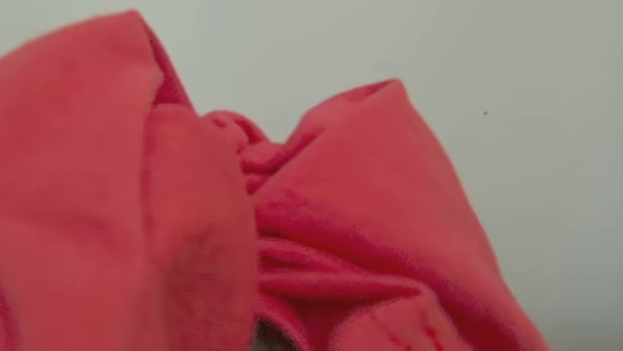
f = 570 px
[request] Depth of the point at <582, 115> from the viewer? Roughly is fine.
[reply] About 0.86 m from the camera.
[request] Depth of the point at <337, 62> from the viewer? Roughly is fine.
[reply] About 0.70 m from the camera.
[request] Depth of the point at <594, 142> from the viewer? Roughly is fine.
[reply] About 0.88 m from the camera.
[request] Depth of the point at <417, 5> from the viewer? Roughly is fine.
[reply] About 0.72 m from the camera.
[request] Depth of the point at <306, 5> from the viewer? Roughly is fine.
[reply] About 0.67 m from the camera.
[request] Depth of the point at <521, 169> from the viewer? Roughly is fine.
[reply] About 0.85 m from the camera.
